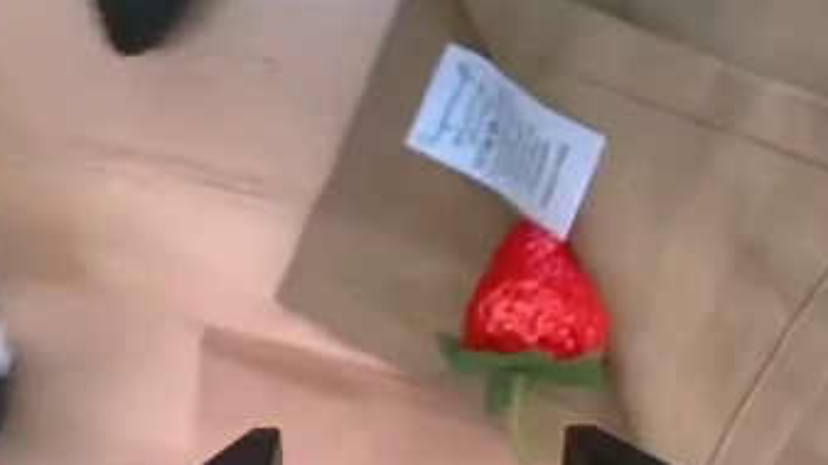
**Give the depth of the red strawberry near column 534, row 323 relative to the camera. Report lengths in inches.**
7.1 in

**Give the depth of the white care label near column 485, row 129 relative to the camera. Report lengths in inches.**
7.2 in

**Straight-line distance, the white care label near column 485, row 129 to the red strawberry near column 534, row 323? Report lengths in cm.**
4.6 cm

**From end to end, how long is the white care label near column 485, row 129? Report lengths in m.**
0.042 m

